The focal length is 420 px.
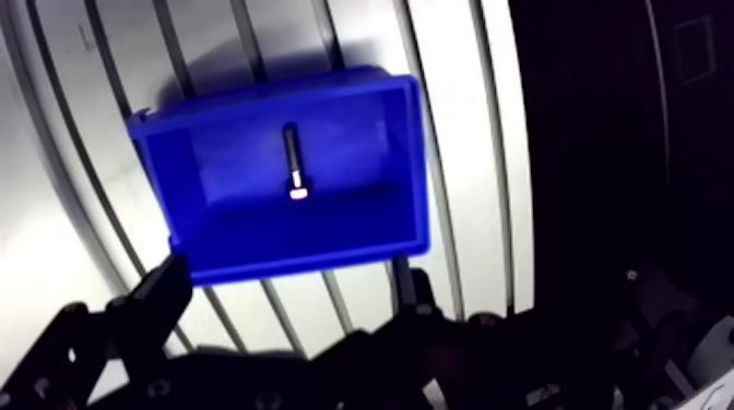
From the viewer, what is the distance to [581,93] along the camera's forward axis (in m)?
1.11

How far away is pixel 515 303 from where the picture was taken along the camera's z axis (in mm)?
372

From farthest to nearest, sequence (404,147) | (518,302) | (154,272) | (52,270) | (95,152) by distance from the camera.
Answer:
1. (518,302)
2. (52,270)
3. (95,152)
4. (404,147)
5. (154,272)

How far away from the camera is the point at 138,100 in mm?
250

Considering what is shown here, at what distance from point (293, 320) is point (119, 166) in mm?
189

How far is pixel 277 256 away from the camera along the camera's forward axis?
24.4 cm

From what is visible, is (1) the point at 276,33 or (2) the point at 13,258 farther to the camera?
(2) the point at 13,258

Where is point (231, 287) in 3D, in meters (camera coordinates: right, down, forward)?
(-0.107, 0.058, 0.325)

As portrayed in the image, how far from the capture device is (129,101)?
250 mm

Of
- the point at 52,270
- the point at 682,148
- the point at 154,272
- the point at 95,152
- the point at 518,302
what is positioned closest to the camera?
the point at 154,272

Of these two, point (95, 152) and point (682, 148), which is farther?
point (682, 148)

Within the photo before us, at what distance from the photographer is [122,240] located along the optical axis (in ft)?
0.98

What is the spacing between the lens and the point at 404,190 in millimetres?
259

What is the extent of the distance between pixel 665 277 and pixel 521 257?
0.89 metres

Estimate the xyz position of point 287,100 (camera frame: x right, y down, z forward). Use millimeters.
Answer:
(-36, -56, 195)

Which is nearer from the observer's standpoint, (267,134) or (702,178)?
(267,134)

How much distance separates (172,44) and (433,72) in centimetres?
17.7

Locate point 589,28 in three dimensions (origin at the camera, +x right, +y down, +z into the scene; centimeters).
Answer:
(69.1, -57.3, 104.7)

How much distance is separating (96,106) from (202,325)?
204 millimetres

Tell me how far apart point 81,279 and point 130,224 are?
0.249ft

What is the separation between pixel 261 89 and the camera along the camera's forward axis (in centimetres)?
22.6

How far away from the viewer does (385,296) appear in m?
0.34

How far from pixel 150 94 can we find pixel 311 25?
119 mm
